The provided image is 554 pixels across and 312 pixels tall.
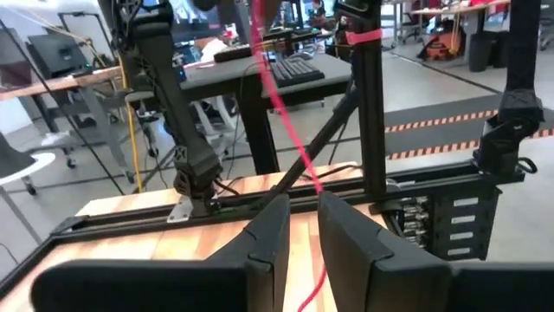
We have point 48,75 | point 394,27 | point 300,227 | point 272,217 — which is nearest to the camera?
point 272,217

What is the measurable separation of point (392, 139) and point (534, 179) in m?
0.947

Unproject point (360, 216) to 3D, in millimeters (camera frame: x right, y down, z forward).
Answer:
(24, 17, 83)

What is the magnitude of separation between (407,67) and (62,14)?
4.967m

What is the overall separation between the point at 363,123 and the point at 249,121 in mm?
544

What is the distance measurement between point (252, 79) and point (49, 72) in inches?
130.55

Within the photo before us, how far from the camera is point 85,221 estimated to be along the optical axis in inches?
26.76

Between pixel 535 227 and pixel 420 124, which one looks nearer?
pixel 535 227

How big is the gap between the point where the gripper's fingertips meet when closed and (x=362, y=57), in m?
0.404

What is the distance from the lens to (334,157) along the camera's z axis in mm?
2284

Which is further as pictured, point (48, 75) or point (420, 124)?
point (48, 75)

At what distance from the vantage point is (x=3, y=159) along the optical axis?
1477 millimetres

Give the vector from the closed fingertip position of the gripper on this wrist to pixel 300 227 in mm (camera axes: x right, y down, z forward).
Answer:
(32, 114, 433)

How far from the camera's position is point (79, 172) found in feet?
9.729

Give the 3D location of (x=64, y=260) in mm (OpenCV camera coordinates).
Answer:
(-451, 213, 582)

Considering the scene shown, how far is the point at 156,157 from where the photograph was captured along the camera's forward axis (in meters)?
2.832

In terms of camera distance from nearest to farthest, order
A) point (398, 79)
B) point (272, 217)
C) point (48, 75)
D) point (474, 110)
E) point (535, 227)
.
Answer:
point (272, 217) → point (535, 227) → point (474, 110) → point (48, 75) → point (398, 79)

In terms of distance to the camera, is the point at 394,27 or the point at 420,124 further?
the point at 394,27

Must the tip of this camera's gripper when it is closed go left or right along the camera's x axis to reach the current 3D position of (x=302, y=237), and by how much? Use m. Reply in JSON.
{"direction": "right", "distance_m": 0.033}

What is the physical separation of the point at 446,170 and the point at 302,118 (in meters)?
2.662

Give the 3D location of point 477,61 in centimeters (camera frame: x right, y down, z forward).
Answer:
(253.9, -124.9, 355.3)

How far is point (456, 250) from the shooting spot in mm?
597

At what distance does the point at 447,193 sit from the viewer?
1.788 ft

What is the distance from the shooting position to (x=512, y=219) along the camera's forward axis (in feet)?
4.561

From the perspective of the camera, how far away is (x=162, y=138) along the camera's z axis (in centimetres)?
316.1

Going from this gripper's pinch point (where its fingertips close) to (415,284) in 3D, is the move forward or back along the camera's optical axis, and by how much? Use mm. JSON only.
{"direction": "back", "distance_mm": 65}

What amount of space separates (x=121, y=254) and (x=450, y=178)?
688 mm
